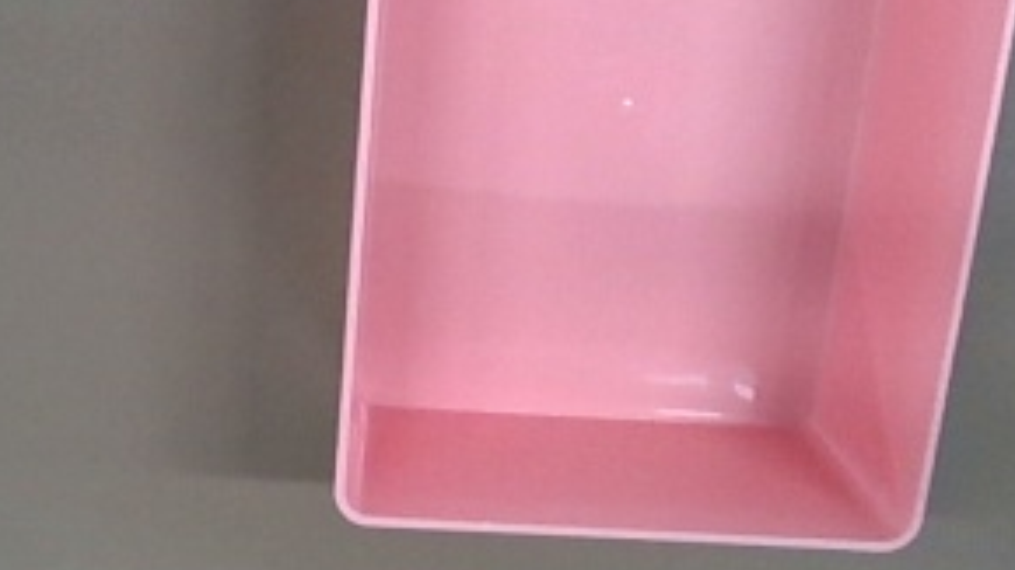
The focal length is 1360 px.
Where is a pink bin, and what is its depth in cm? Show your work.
Location: (687, 131)
Opposite edges: (363, 106), (991, 151)
Size in the image = sqrt((991 - 363)^2 + (151 - 106)^2) = 630 px
Real size ≈ 25.5 cm
Depth = focal length * real size / size in the image = 1360 * 25.5 / 630 = 55.0 cm
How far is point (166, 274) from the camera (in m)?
0.625
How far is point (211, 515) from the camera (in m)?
0.656
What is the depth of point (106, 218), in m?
0.618
